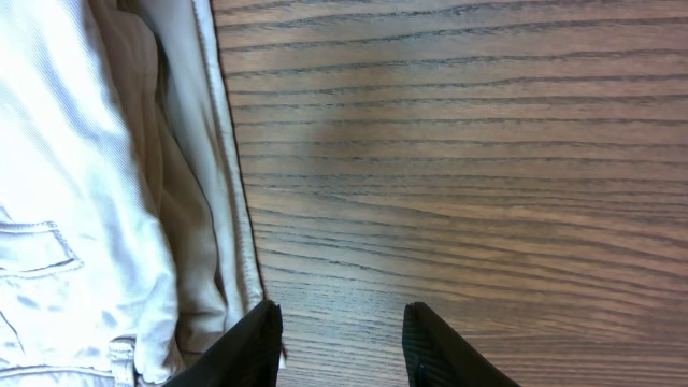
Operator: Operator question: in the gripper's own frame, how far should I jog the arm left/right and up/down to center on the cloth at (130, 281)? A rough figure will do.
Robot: 101 mm to the left; 37 mm down.
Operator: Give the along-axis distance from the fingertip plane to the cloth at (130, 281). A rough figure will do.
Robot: Roughly 61 mm.
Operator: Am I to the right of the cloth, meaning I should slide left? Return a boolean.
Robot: True
